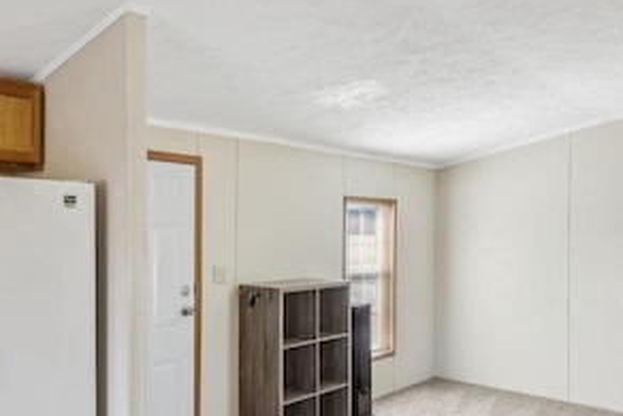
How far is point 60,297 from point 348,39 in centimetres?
174

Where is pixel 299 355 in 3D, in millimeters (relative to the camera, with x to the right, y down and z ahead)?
(-102, 1073, 4235)

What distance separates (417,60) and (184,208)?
63.9 inches

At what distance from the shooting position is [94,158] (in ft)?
7.68

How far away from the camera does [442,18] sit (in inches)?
107

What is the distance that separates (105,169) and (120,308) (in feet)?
1.81

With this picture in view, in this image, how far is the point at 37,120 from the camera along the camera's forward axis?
2.62 metres

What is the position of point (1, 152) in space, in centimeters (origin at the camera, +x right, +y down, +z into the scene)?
(-137, -24, 250)

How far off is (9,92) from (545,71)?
291 cm

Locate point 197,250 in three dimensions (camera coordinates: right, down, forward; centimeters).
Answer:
(-75, 28, 375)

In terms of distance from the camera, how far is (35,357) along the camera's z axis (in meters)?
2.00

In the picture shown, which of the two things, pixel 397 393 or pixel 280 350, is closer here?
pixel 280 350

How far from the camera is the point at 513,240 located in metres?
5.73

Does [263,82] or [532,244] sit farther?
[532,244]

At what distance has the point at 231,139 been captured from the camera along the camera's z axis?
4.05 m

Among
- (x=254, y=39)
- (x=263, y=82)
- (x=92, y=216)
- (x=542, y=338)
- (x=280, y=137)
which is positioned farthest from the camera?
(x=542, y=338)

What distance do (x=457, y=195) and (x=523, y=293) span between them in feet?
3.81

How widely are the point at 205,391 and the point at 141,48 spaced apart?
234 centimetres

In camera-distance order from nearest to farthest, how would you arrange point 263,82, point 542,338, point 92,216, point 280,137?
1. point 92,216
2. point 263,82
3. point 280,137
4. point 542,338

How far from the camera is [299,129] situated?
4.23 m

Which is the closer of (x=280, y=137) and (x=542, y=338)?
(x=280, y=137)

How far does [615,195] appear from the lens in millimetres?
5172

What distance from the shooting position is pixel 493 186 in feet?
19.3
